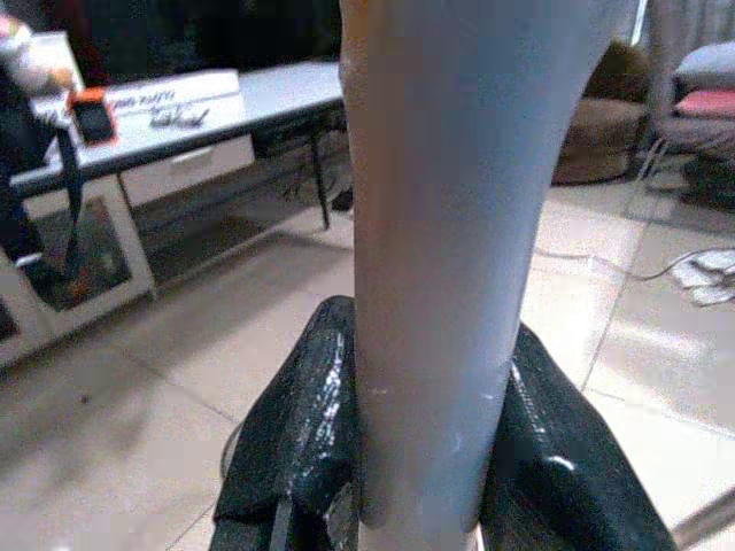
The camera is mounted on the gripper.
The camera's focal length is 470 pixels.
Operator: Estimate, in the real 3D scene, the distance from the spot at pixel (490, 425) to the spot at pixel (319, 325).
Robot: 1.2 inches
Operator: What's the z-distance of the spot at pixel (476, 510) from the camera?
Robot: 2.7 inches
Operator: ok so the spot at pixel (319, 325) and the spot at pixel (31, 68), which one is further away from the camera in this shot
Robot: The spot at pixel (31, 68)
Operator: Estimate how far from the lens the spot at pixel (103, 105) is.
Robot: 28.8 inches
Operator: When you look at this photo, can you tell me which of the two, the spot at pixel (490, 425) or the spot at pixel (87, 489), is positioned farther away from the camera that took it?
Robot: The spot at pixel (87, 489)
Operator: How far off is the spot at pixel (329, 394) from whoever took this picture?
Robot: 2.4 inches
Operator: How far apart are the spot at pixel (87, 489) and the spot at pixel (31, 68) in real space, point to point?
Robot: 28.4 inches
